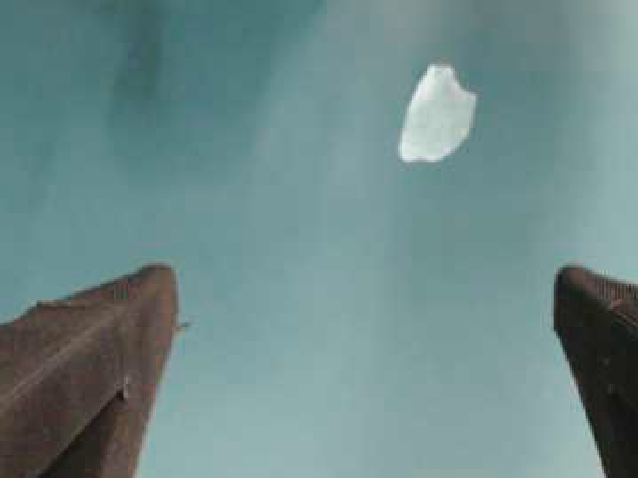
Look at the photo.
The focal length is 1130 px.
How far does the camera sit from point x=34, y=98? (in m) 0.200 metres
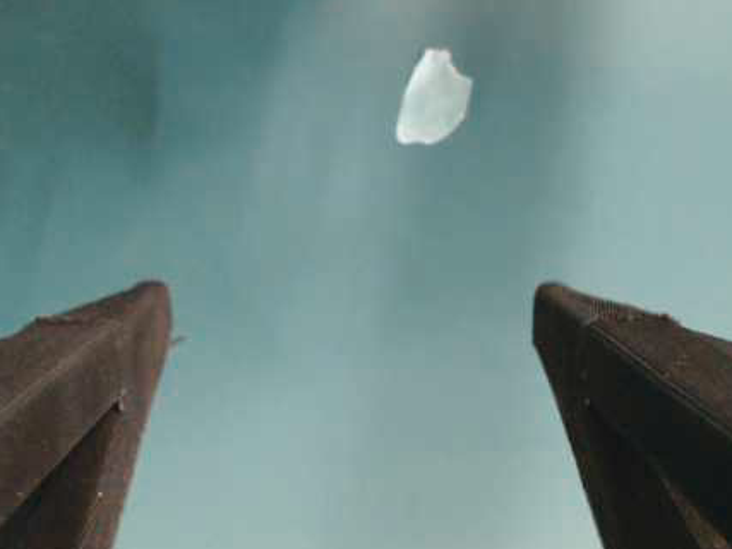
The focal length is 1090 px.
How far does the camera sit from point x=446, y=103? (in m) 0.199 metres
